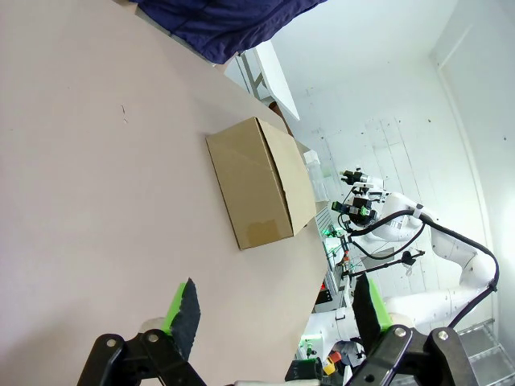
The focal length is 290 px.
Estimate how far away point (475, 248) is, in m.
0.729
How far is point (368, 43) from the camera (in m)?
2.456
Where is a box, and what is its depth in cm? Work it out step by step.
Pixel: (261, 173)
Endpoints: (245, 121), (282, 238)
Span in the image = √((282 − 245)² + (238 − 121)²) = 123 px
Real span ≈ 17.2 cm
Distance from the camera = focal length × real span / span in the image = 290 × 17.2 / 123 = 40.6 cm
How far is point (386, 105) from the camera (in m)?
3.094
